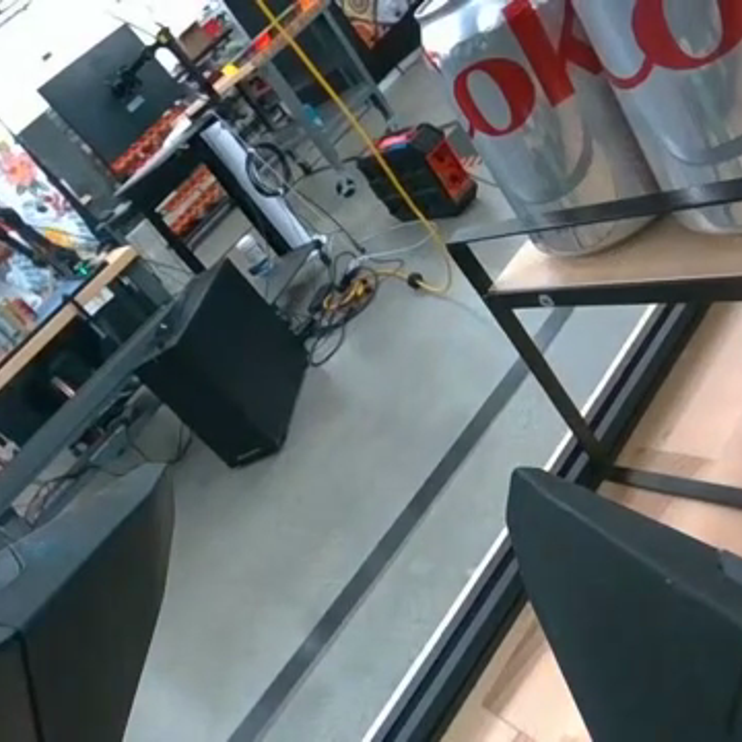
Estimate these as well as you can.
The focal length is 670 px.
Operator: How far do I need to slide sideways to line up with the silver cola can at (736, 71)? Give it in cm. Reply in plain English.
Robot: The left/right displacement of the silver cola can at (736, 71) relative to the tool tip is 12.5 cm to the right.
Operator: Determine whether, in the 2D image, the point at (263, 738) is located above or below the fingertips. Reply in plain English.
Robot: The point at (263, 738) appears below the fingertips in the 2D image.
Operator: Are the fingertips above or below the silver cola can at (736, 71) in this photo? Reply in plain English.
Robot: In the photo, the fingertips are below the silver cola can at (736, 71).
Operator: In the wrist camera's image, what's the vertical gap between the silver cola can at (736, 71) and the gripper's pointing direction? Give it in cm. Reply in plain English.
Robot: In the gripper frame, the silver cola can at (736, 71)'s up/down displacement from the approach line is 7.4 cm up.
